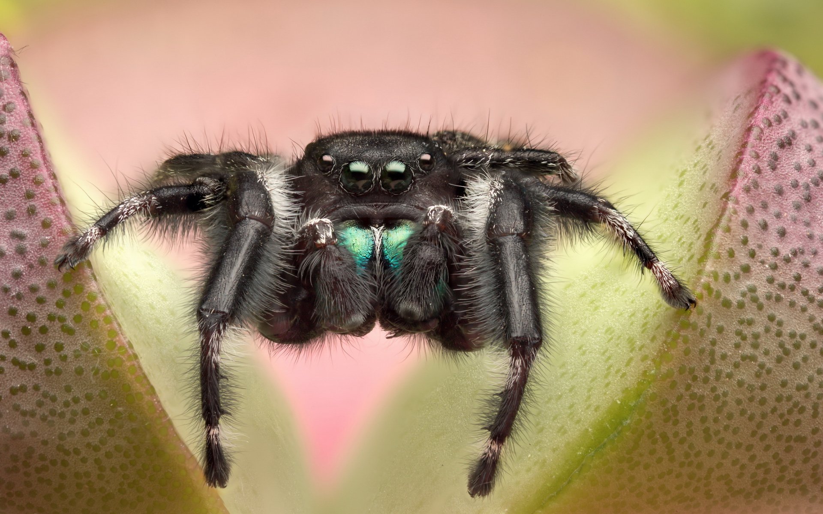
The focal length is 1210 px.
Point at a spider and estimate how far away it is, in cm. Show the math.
Location: (376, 253)
Edges: (65, 248), (687, 288)
Size in the image = √((687 - 65)² + (288 - 248)²) = 623 px
Actual size ≈ 1.6 cm
Distance from the camera = focal length × actual size / size in the image = 1210 × 1.6 / 623 = 3.1 cm
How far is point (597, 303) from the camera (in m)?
0.034
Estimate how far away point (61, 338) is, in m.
0.031
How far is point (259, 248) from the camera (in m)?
0.030
